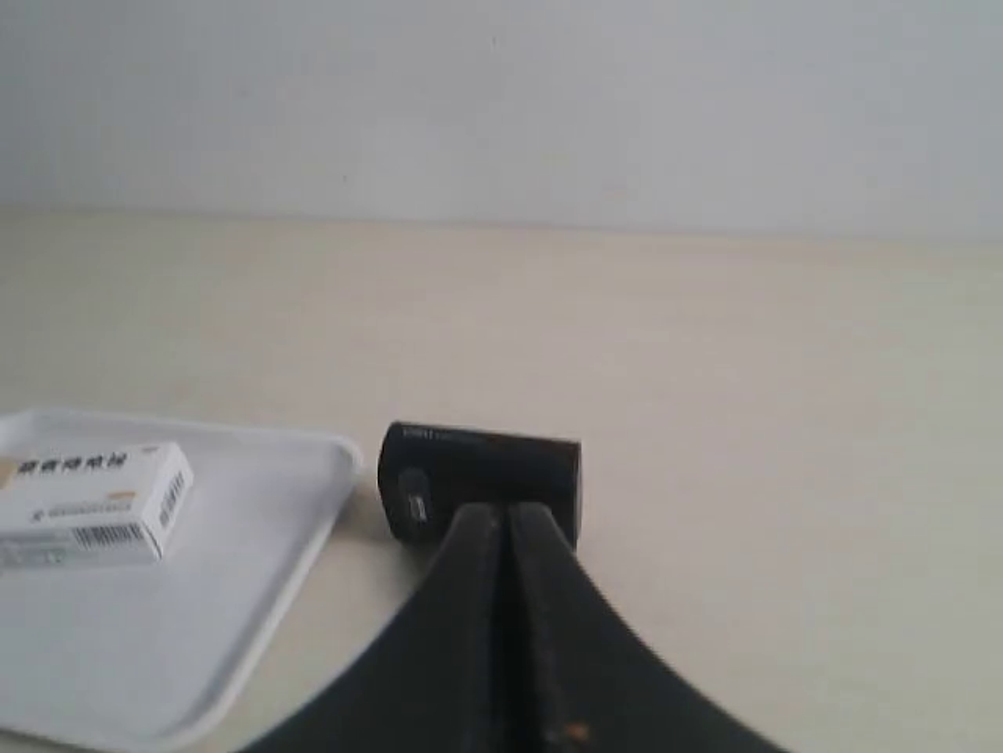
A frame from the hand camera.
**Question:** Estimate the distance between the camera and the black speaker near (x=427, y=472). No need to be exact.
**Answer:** 14 inches

